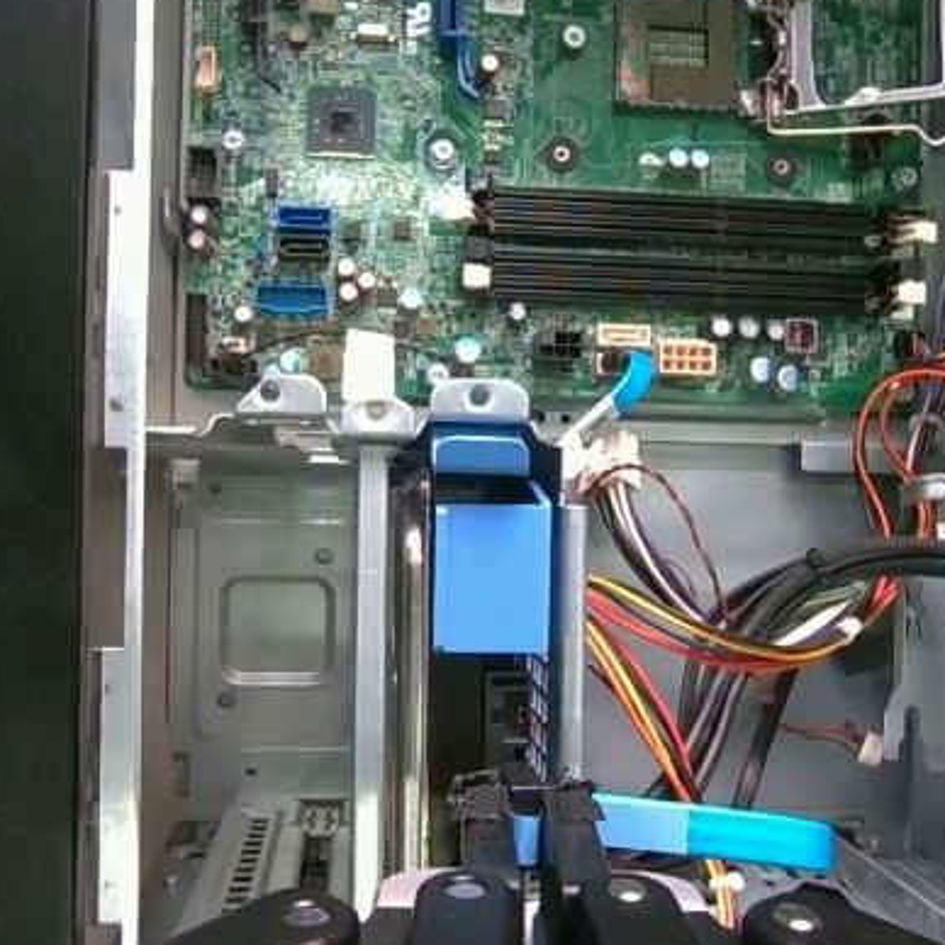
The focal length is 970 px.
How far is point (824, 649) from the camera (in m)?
0.274
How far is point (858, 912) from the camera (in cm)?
10.8
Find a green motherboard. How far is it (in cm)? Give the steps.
Pixel: (473, 142)
Endpoints: (188, 147), (916, 147)
Span in the image = 916 - 188 = 728 px
Actual span ~ 24.2 cm
Distance from the camera = focal length * actual span / span in the image = 970 * 24.2 / 728 = 32.2 cm
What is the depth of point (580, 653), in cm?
18.2
